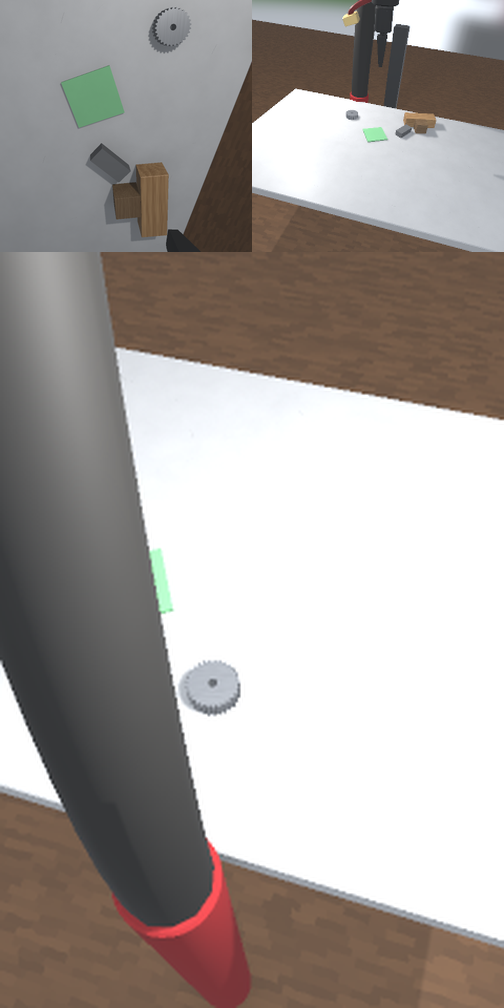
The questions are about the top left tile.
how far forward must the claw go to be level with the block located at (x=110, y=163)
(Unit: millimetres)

around 278 millimetres

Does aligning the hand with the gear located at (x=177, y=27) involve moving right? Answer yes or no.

yes

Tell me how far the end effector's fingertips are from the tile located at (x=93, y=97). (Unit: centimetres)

around 29.1 centimetres

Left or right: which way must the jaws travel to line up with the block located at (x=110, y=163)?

right

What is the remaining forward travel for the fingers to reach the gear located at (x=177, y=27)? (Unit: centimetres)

around 27.6 centimetres

